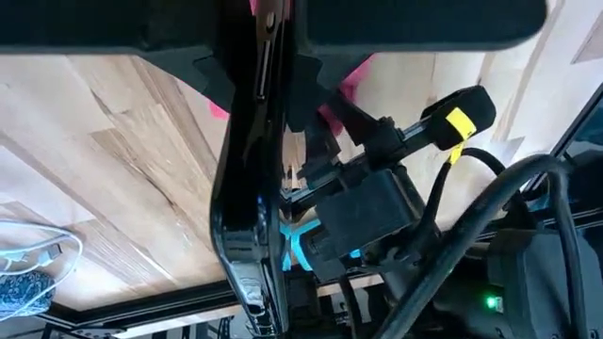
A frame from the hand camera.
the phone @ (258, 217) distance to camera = 54 millimetres.
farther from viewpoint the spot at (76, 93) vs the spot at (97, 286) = The spot at (97, 286).
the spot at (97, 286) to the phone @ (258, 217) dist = 513 millimetres.
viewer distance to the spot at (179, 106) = 240 millimetres.
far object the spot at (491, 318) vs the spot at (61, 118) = The spot at (61, 118).
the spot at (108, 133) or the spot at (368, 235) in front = The spot at (368, 235).
